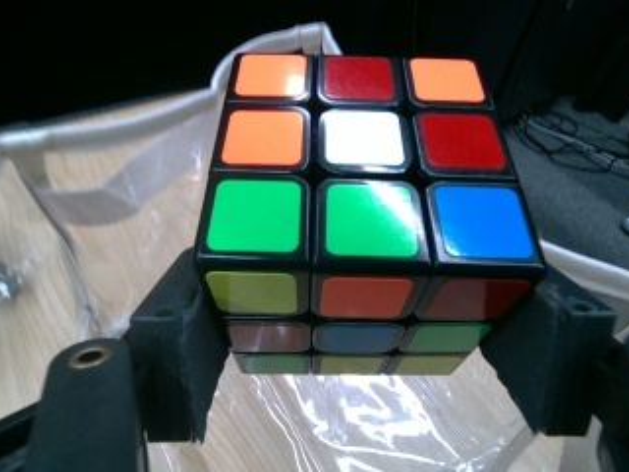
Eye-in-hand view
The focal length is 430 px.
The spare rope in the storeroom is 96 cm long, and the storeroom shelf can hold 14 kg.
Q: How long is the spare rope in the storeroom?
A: The spare rope is 96 cm long.
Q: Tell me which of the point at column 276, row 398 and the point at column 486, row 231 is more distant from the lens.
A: The point at column 276, row 398.
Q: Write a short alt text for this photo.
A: A black gripper holds a scrambled, colourful puzzle cube above a pale wood-grain surface.
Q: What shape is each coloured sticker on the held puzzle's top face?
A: Square with rounded corners
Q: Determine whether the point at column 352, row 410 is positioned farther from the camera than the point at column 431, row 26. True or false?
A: False.
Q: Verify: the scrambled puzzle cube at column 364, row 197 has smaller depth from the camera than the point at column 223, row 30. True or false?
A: True.
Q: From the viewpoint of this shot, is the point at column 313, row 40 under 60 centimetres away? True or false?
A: True.
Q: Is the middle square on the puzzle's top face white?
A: Yes, it's white.
